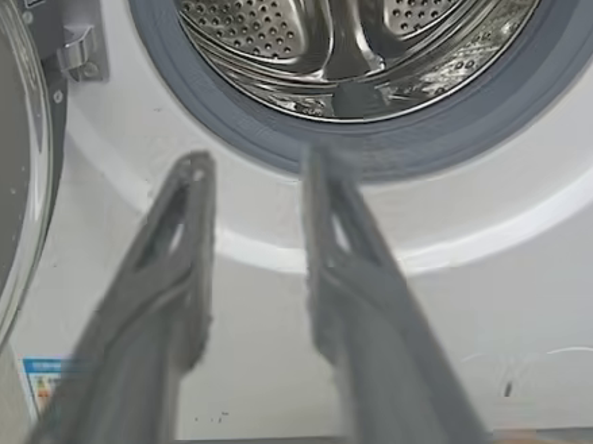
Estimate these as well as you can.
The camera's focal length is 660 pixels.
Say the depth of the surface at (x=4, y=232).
Close to 12.7 in.
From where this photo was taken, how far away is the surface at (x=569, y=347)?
The depth is 24.4 in.
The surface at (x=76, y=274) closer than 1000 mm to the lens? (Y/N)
Y
